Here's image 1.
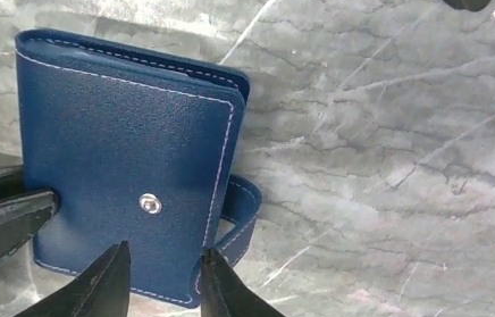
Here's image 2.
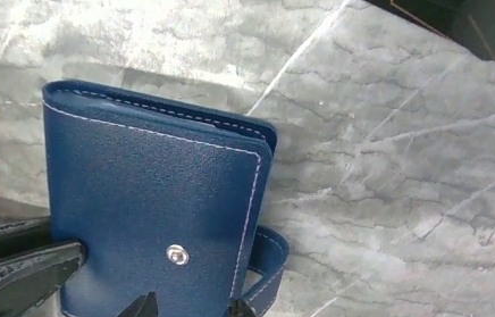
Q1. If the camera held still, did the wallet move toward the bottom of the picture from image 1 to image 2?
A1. yes

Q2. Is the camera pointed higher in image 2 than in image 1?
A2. yes

